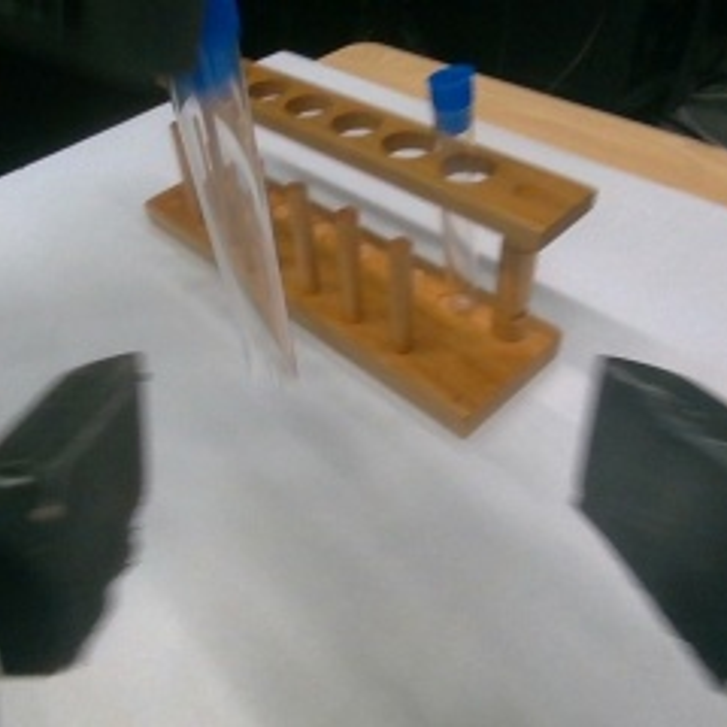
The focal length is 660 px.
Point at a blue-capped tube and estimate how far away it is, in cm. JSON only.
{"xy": [207, 92], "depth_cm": 12.2}
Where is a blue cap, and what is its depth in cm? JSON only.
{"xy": [452, 80], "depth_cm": 22.9}
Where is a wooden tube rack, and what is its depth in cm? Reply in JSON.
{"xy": [452, 355], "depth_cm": 28.3}
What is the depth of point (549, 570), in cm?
22.9
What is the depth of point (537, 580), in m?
0.23
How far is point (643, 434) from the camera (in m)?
0.08
